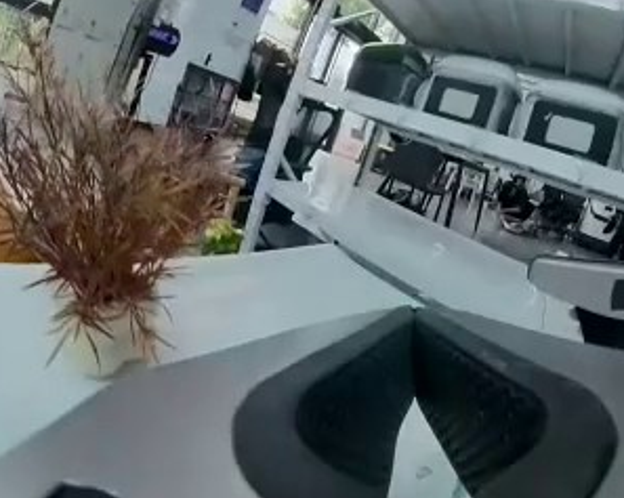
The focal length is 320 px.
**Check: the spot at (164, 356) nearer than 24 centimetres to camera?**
no

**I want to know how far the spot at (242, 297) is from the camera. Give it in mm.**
I'd estimate 491 millimetres.

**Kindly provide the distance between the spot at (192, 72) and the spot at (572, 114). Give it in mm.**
I get 3998 millimetres.

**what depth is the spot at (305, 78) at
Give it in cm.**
Roughly 97.8 centimetres.

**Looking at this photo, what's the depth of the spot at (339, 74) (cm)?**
508.4 centimetres.

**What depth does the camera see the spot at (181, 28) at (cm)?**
It's about 321.4 centimetres away.

